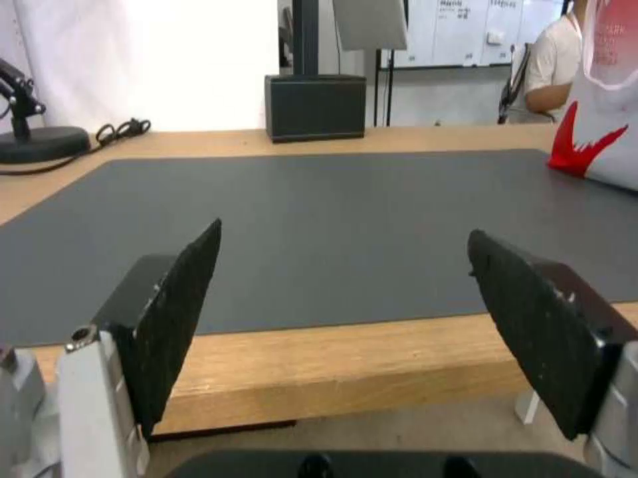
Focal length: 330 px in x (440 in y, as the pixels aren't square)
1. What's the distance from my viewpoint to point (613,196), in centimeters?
Approximately 43.2 centimeters.
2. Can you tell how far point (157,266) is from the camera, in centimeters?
Roughly 9.8 centimeters.
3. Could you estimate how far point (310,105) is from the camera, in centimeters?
Point (310,105) sits about 66.3 centimeters away.
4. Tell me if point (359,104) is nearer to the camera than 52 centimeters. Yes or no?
no
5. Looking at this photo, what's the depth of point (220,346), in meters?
Looks like 0.217 meters.
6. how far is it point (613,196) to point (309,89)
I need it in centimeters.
The distance is about 50.6 centimeters.
